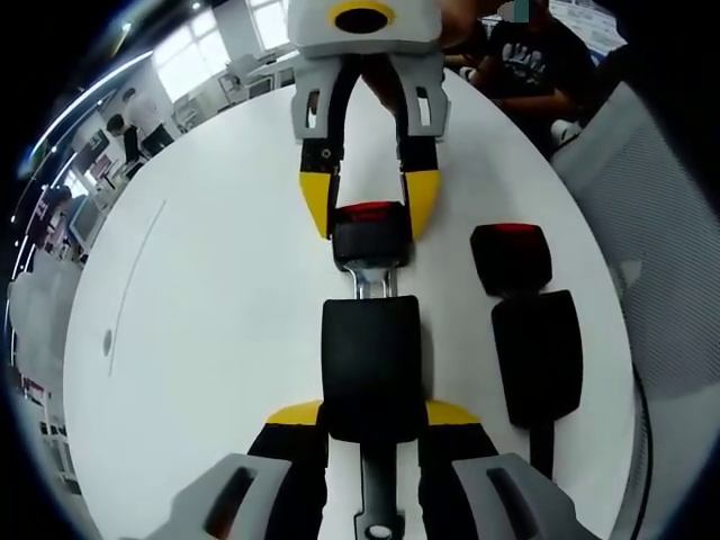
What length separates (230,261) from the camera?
0.184 metres

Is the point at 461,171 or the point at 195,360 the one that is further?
the point at 461,171

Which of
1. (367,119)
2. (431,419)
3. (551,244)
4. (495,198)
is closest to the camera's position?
(431,419)

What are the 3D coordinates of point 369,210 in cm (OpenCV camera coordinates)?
(-0.1, -4.8, 14.9)

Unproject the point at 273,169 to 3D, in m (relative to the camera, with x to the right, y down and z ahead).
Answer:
(-0.111, -0.133, 0.234)

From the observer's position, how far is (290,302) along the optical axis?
0.527ft

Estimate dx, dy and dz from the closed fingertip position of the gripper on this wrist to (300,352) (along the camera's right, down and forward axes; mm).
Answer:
(-48, -15, 29)

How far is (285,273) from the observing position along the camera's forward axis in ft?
0.561

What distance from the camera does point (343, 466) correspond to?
0.111 metres

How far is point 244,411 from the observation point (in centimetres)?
13.0

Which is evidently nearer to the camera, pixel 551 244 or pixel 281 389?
pixel 281 389

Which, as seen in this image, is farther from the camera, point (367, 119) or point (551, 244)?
point (367, 119)

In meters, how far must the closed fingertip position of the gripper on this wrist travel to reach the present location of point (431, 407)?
0.032

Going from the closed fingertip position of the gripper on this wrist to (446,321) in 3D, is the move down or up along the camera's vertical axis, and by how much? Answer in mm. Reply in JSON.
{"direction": "up", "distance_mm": 36}

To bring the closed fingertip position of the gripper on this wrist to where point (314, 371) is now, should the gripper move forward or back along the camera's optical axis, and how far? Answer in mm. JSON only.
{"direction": "forward", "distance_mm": 23}

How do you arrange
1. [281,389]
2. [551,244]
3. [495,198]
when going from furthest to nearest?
[495,198]
[551,244]
[281,389]

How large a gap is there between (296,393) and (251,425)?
0.144ft

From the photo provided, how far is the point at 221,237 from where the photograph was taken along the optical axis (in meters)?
0.199

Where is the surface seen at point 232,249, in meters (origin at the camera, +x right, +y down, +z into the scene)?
(-0.126, -0.033, 0.190)

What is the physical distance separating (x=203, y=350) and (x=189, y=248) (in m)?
0.123

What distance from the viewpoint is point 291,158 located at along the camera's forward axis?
239 millimetres

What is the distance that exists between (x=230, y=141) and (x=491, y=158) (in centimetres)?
40.5

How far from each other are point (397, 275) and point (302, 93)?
13.8 centimetres

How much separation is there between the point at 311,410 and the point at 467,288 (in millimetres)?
120

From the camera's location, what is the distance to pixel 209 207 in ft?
0.739

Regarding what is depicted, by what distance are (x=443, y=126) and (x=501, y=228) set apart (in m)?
0.073

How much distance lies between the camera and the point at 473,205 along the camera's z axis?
17.9 cm
